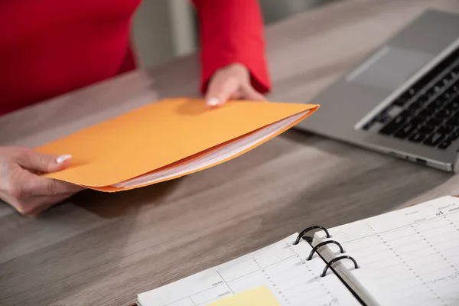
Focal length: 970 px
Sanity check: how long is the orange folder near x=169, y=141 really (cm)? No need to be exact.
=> 28 cm.
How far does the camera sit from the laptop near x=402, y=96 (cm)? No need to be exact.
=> 107 cm.
